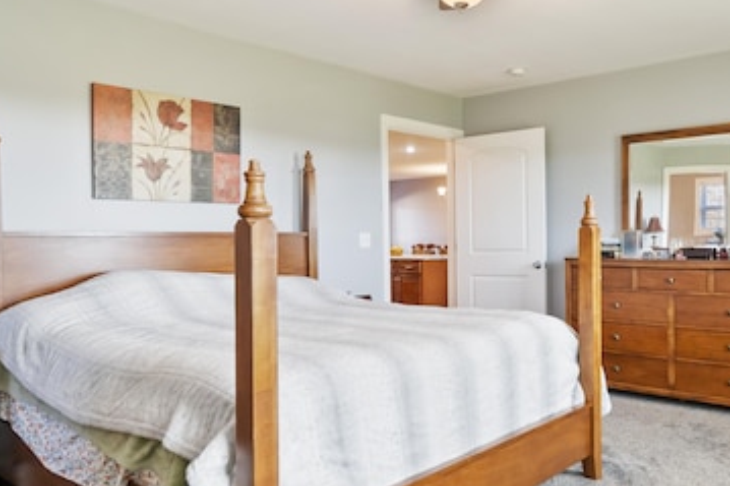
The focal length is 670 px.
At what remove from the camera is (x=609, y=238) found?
4.70m

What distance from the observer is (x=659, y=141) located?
451cm

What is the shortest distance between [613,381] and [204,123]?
3030 millimetres

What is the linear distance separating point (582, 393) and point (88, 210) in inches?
101

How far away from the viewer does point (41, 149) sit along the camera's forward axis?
3.39 meters

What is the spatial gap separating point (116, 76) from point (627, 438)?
330 centimetres

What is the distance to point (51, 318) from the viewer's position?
2776 mm

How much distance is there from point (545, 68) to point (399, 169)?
16.9 ft

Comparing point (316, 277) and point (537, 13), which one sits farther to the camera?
point (316, 277)

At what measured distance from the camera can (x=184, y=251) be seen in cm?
377

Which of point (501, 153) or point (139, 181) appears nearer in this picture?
point (139, 181)

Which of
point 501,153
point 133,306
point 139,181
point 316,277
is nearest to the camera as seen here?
point 133,306

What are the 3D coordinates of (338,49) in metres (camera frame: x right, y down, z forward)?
(-0.15, -1.22, 4.32)

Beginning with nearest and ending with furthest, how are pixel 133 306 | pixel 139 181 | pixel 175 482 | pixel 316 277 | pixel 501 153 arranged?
pixel 175 482 → pixel 133 306 → pixel 139 181 → pixel 316 277 → pixel 501 153

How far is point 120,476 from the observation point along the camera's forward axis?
2.00m

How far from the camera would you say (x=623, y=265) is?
4.18 m

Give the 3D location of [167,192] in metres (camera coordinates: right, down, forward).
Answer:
(-1.06, -0.27, 3.81)

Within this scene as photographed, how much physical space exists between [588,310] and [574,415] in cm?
46

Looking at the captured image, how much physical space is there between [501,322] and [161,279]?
163cm

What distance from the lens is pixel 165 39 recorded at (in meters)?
3.86

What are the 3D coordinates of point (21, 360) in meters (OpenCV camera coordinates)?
(-1.30, 0.46, 2.69)

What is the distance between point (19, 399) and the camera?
269 cm
